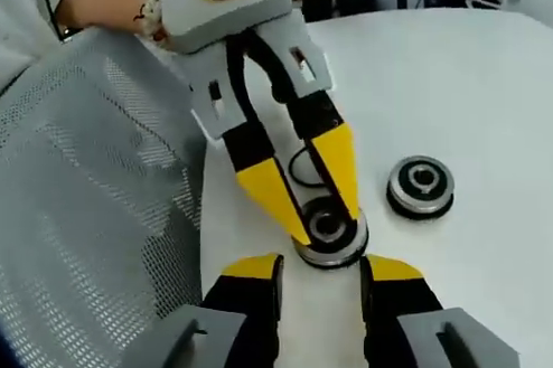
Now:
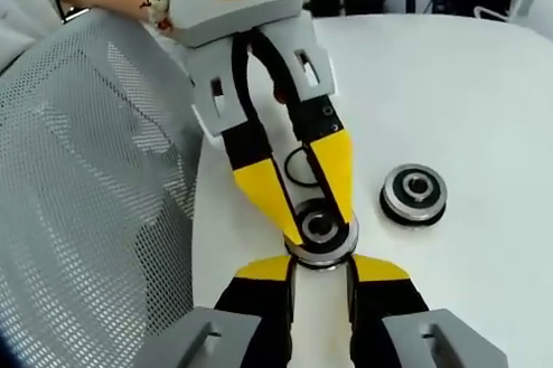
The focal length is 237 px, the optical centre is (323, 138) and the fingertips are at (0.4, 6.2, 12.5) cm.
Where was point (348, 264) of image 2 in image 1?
[360, 263]
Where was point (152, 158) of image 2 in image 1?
[158, 171]
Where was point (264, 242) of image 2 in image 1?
[272, 245]
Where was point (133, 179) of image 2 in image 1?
[139, 191]
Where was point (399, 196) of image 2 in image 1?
[405, 189]
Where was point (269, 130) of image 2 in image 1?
[270, 131]
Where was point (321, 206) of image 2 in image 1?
[328, 204]
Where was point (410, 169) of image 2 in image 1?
[415, 161]
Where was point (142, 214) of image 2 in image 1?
[149, 225]
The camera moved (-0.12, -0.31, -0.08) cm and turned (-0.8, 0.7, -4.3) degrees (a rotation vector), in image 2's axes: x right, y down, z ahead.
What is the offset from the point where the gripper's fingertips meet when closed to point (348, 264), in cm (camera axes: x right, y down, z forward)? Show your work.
Same point in image 1: (360, 263)
Lens distortion: too large to triangulate
Estimated depth ≈ 11.2 cm
Right of the camera ≈ 1.3 cm
Down from the camera ≈ 6.7 cm
Offset = (right, down, depth) - fingertips = (1.3, 6.7, 11.2) - (0.4, 6.2, 12.5) = (0.9, 0.5, -1.3) cm
Between the fingers? yes
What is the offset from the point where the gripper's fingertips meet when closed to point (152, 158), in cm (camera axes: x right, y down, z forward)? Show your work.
Same point in image 1: (158, 171)
Lens distortion: too large to triangulate
Estimated depth ≈ 17.0 cm
Right of the camera ≈ -15.0 cm
Down from the camera ≈ 1.8 cm
Offset = (right, down, depth) - fingertips = (-15.0, 1.8, 17.0) - (0.4, 6.2, 12.5) = (-15.4, -4.4, 4.5) cm
Between the fingers? no
